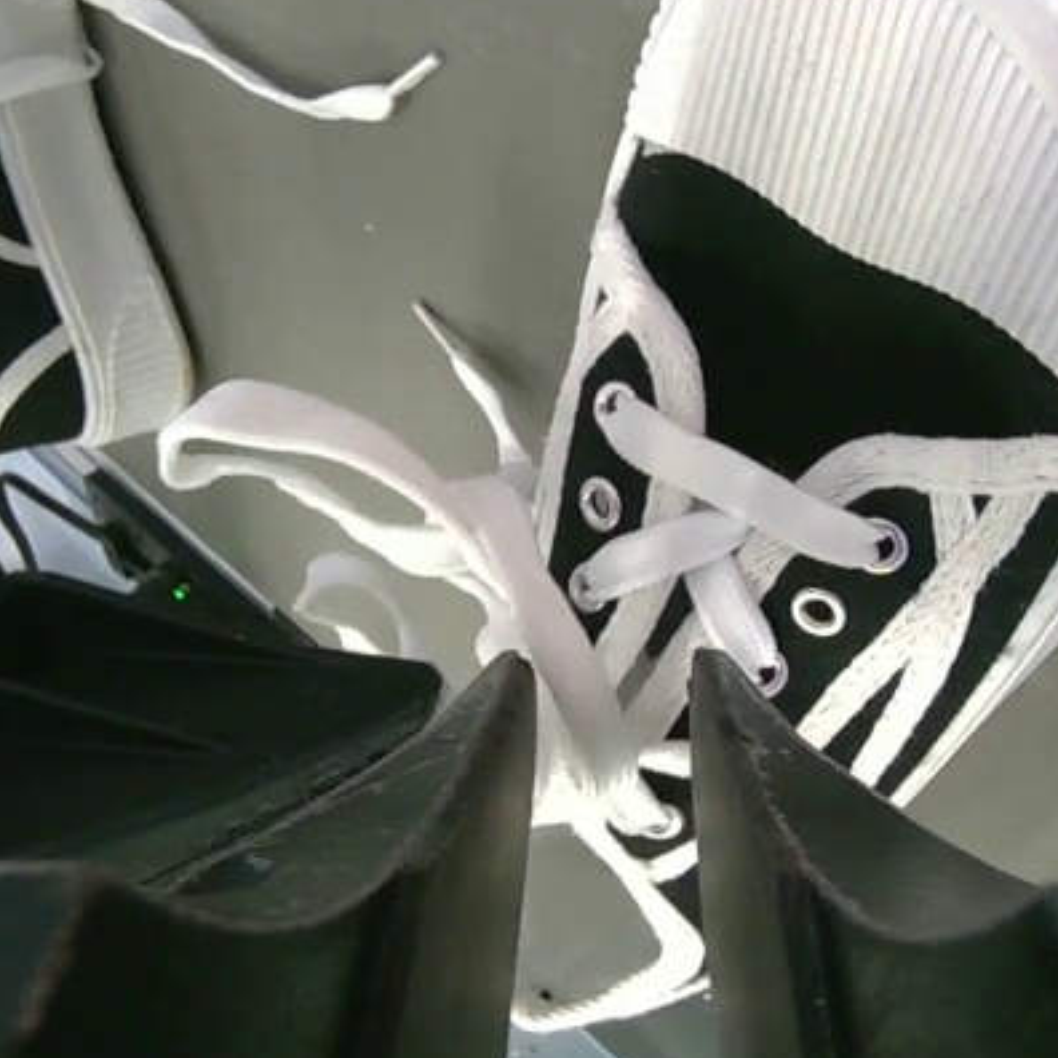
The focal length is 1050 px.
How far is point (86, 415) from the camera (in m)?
0.363
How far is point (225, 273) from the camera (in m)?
0.336
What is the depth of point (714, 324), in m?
0.151
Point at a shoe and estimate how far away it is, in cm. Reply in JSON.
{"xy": [949, 249], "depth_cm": 12.6}
